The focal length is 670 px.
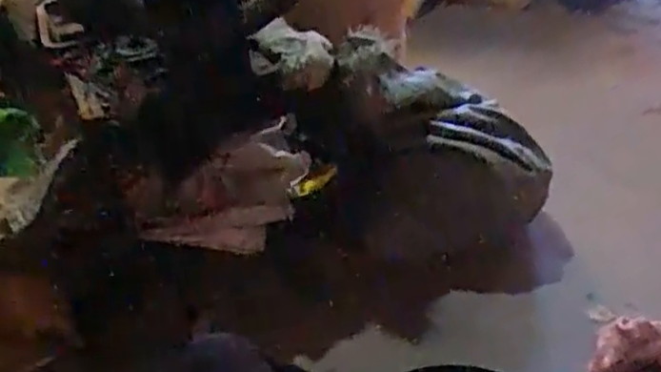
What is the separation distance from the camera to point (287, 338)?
49.06 inches

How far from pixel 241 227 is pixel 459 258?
0.413m

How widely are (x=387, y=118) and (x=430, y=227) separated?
0.226 meters

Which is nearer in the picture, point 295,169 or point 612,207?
point 295,169

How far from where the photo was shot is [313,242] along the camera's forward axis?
3.995ft

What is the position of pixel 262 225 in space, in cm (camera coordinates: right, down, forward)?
(-11.7, 6.8, 114.5)

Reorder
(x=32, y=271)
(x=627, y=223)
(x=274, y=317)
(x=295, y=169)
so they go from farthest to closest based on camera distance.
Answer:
(x=627, y=223) > (x=274, y=317) > (x=295, y=169) > (x=32, y=271)

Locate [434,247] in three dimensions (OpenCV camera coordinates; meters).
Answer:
(0.193, 0.114, 1.237)

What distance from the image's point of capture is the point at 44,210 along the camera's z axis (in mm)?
985

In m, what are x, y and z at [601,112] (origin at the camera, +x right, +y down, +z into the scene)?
(0.785, -0.214, 1.930)

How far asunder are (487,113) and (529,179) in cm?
14.8

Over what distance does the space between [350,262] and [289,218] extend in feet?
0.510

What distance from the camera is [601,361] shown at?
0.505 meters

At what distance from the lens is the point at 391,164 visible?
3.923ft

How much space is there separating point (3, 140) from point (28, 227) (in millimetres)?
133

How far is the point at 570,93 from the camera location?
1.944 m

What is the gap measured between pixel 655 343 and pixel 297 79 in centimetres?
75.3

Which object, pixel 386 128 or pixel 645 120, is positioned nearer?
pixel 386 128

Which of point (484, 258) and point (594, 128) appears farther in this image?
point (594, 128)

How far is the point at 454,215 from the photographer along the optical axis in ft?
4.045

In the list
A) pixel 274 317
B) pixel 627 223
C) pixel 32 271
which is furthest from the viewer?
pixel 627 223

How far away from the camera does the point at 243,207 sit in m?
1.099

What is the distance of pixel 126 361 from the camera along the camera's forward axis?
43.17 inches
